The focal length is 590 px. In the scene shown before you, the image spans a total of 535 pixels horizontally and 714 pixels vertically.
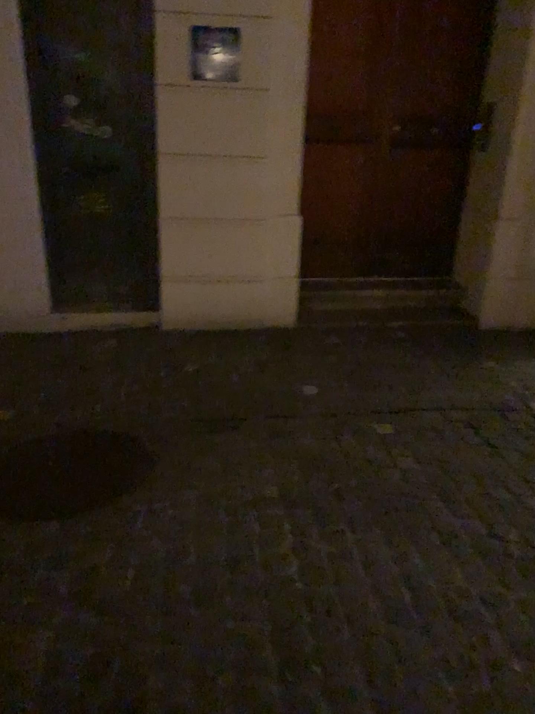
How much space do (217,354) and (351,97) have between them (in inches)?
82.4

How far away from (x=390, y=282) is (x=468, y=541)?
9.64 ft

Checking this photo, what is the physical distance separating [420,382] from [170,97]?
2.19 m

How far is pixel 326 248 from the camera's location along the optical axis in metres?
4.56

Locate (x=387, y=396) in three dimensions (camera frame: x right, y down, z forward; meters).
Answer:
(0.66, 0.25, 3.23)

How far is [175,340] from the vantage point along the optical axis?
150 inches

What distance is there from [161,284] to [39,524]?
2035 millimetres

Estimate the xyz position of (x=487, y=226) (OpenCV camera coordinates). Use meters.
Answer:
(1.56, -0.87, 4.20)

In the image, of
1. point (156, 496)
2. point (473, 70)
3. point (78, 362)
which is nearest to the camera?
point (156, 496)

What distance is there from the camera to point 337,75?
4.14 metres

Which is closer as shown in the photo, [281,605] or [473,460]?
[281,605]

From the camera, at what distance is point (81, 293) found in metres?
4.04

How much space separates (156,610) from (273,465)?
36.3 inches

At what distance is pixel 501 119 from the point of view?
13.2ft

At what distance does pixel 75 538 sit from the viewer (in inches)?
79.9

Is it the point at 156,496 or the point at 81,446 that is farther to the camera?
the point at 81,446

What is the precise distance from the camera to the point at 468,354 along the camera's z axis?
3.88 meters

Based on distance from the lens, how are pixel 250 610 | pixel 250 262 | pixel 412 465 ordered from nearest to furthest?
pixel 250 610
pixel 412 465
pixel 250 262

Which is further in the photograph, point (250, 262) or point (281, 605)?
point (250, 262)

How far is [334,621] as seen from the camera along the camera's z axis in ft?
5.54

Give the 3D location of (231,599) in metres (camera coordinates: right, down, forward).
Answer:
(-0.10, 0.74, 1.76)

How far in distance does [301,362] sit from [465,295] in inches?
65.0

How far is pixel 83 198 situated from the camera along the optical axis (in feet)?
12.6
